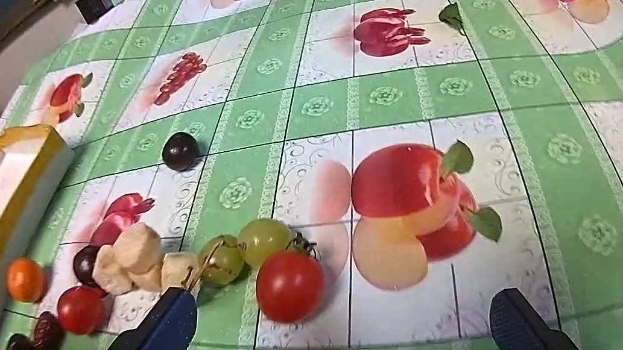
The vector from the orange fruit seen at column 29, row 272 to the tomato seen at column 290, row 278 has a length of 22 cm.
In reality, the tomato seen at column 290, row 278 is 3 cm wide.
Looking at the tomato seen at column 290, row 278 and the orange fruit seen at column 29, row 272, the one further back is the orange fruit.
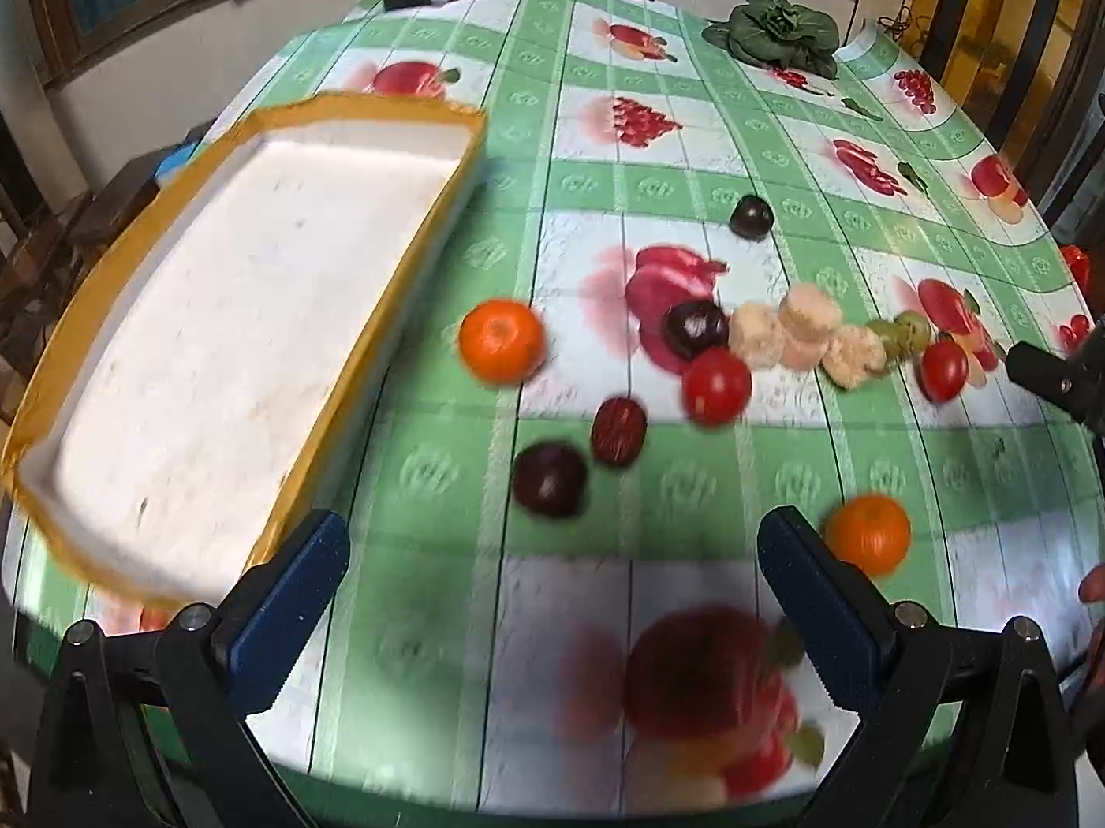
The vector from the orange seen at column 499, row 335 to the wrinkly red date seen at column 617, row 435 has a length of 6 cm.
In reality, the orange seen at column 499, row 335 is 3 cm wide.
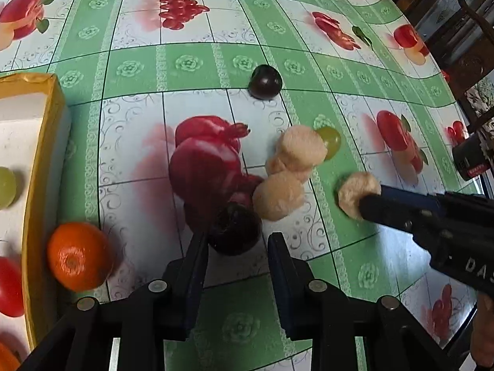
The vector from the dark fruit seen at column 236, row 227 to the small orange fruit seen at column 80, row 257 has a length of 8 cm.
